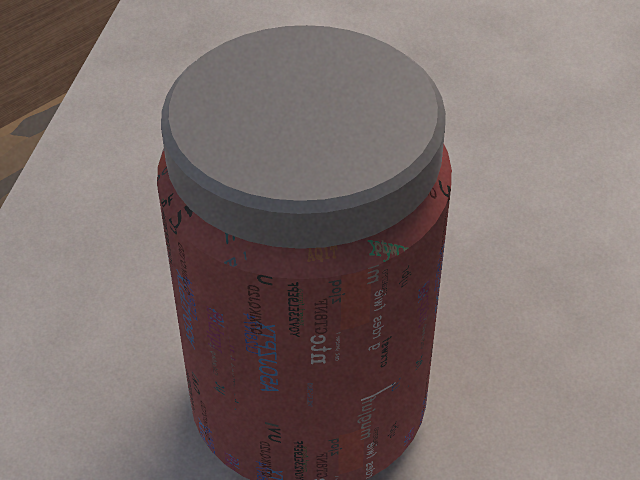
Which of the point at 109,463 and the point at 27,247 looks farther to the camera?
the point at 27,247

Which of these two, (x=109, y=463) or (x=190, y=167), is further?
(x=109, y=463)

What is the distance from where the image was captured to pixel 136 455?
1.094 ft

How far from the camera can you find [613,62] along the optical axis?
46.1cm

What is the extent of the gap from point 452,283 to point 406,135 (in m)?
0.13

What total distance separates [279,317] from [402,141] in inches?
1.97

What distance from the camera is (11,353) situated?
36.0 centimetres

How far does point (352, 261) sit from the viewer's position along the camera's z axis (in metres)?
0.25

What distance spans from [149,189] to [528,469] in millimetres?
172

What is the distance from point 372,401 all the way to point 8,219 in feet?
0.57

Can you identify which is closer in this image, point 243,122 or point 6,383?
point 243,122

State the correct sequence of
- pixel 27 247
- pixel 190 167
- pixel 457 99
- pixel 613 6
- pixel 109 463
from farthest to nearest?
pixel 613 6
pixel 457 99
pixel 27 247
pixel 109 463
pixel 190 167

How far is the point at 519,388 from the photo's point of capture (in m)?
0.35

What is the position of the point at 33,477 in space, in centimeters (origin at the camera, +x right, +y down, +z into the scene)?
(-8.4, 7.0, 32.8)

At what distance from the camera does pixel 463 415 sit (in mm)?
343

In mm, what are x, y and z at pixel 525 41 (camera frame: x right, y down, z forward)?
(87, -84, 471)

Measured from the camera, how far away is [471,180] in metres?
0.41

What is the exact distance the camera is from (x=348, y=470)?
313mm

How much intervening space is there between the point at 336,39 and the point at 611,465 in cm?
15.2

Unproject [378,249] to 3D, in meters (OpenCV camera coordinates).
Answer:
(0.013, 0.002, 0.253)

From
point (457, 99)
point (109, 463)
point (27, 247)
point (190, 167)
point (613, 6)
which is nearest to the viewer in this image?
point (190, 167)

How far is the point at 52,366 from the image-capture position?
0.36 m
